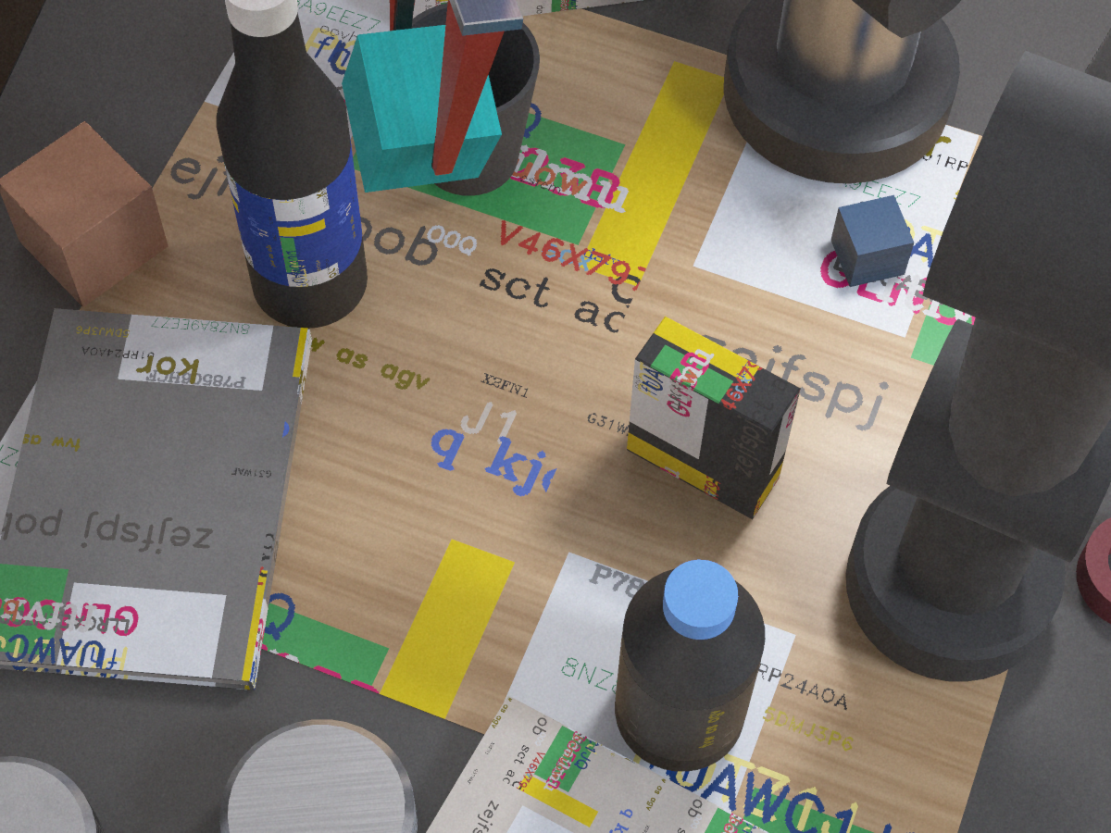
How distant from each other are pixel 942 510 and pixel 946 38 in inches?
13.13

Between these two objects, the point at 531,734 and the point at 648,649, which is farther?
the point at 531,734

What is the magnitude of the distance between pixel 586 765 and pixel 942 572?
182 mm

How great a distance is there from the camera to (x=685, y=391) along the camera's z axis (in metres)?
0.93

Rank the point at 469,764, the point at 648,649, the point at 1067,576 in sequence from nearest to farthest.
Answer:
the point at 648,649
the point at 469,764
the point at 1067,576

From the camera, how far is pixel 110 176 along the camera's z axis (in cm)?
102.3

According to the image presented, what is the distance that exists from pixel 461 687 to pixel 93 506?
199mm

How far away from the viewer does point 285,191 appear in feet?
3.08

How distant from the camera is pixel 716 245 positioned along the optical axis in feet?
3.52

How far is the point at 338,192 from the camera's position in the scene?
961mm

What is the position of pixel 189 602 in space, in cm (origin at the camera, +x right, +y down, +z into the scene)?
(-17.2, 8.8, 95.9)

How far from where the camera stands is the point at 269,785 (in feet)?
2.93

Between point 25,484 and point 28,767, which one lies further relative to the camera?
point 25,484

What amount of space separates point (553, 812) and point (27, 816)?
0.753ft

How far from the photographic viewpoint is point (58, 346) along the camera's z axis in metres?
1.02

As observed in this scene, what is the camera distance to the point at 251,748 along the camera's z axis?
35.67 inches

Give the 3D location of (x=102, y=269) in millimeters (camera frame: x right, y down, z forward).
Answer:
(-230, -75, 1039)

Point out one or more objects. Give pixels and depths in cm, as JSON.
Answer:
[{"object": "box", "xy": [710, 416], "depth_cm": 93.8}, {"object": "block", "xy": [83, 213], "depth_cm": 101.2}]
